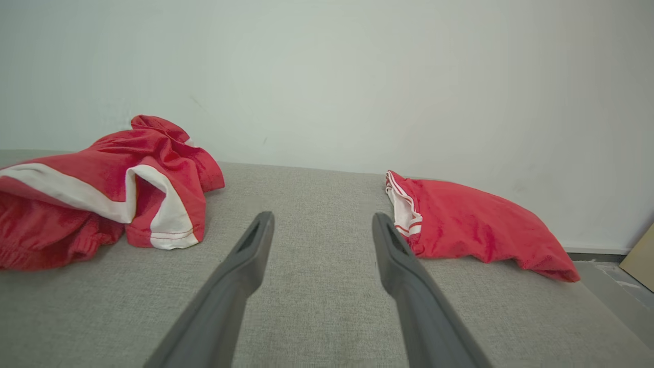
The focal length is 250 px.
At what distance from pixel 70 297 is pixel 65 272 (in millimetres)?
32

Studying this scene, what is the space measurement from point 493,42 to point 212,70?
0.619 metres

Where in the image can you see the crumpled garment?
(101,184)

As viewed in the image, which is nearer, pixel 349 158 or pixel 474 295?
pixel 474 295

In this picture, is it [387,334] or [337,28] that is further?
[337,28]

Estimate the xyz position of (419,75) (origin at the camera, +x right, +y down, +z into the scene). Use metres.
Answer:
(0.212, -0.243, 0.564)

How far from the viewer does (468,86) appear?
1.886ft

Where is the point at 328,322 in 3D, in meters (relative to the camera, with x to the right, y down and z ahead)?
(0.002, 0.110, 0.198)

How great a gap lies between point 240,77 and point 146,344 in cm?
53.0

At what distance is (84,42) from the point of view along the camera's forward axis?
52.5cm

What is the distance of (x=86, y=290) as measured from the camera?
0.196 meters

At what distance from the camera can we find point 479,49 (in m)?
0.541

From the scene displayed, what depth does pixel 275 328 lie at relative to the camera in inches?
7.45

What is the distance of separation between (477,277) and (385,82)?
45.2 centimetres

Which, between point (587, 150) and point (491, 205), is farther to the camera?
point (587, 150)

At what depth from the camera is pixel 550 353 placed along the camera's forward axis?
19.8 centimetres

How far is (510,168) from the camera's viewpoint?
668 millimetres

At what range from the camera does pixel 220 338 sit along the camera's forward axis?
6.2cm
